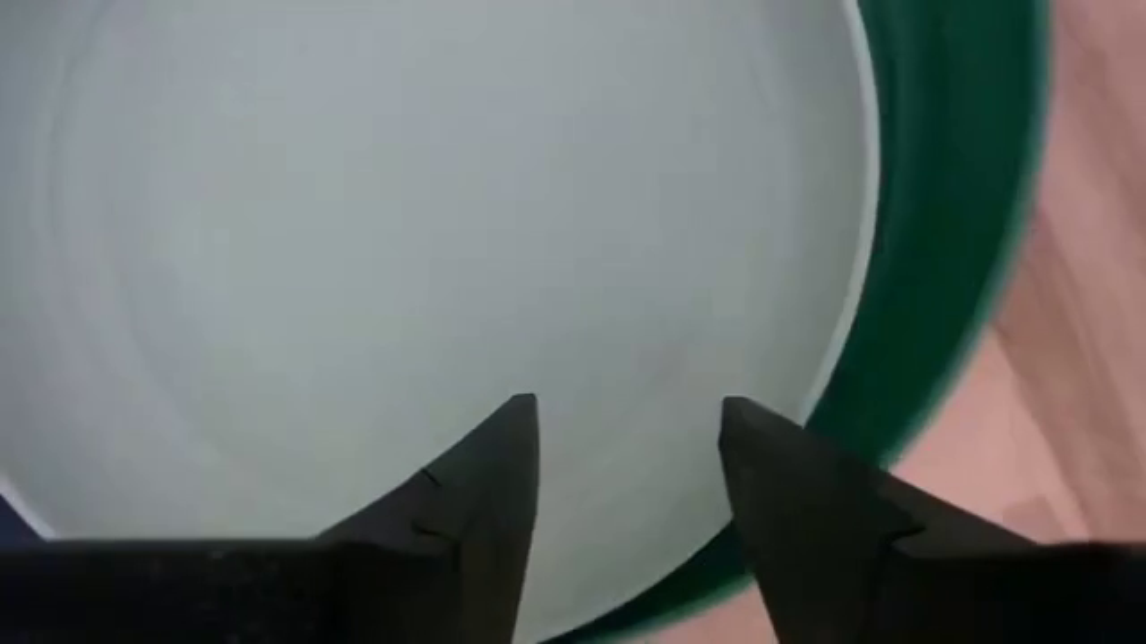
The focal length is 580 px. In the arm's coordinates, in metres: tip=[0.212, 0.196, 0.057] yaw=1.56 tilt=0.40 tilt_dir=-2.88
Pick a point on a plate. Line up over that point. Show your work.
Plate: at (380, 213)
Where the gripper would land: (637, 400)
Gap right in the image ≈ -0.074 m
Gap up in the image ≈ 0.052 m
Image right, in the arm's axes = (cos(yaw), sin(yaw)) = (cos(1.56), sin(1.56)) = (0.011, 1.000)
Image up, in the arm's axes = (-sin(yaw), cos(yaw)) = (-1.000, 0.011)
Move = gap right × image right + gap up × image up = -0.074 × (0.011, 1.000) + 0.052 × (-1.000, 0.011) = (-0.053, -0.073) m
Target = tip + move = (0.212, 0.196) + (-0.053, -0.073) = (0.159, 0.123) m
Length of the move = √((-0.053)² + (-0.073)²) = 0.090 m
Lined up before moving (within 0.02 m)? 0.090 ≥ 0.02, so no
